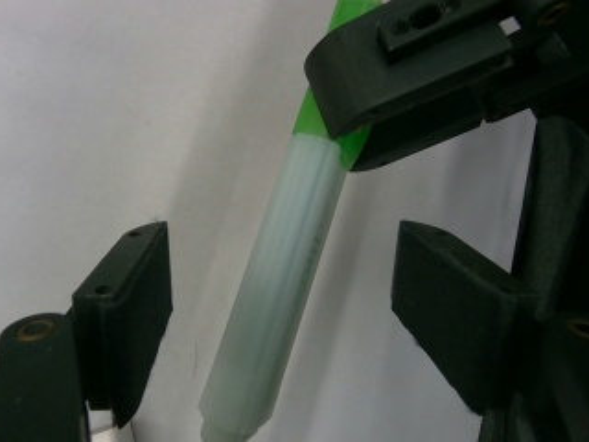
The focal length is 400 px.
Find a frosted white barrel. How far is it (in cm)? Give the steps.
Location: (293, 240)
Edge pixels: (242, 282), (305, 303)
Size in the image = √((305 - 242)² + (303 - 282)²) = 66 px
Real size ≈ 1.7 cm
Depth = focal length · real size / size in the image = 400 · 1.7 / 66 = 10.3 cm
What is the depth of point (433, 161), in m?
0.196
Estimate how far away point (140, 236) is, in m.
0.093
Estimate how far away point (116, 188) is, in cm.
19.6
